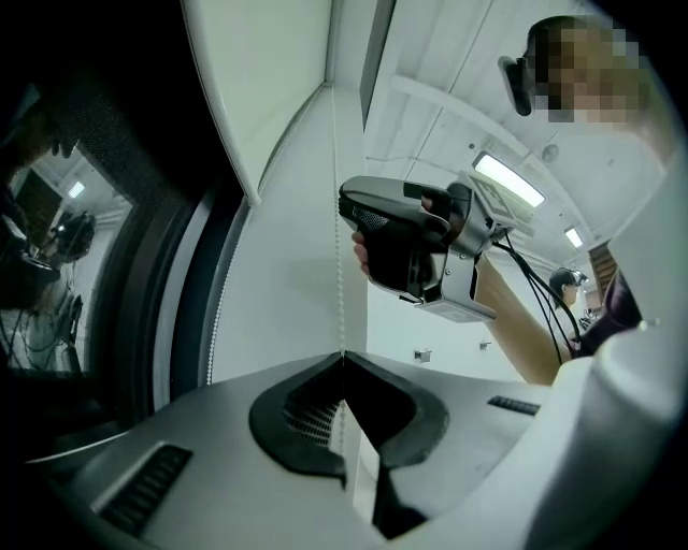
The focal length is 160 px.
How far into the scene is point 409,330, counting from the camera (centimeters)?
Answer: Around 209.3cm
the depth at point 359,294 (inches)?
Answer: Around 10.0in
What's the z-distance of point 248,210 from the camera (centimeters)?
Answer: Around 27.9cm
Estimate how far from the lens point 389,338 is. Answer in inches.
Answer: Around 79.3in
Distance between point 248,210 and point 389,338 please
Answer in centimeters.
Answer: Around 213.7cm
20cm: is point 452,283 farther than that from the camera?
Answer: No
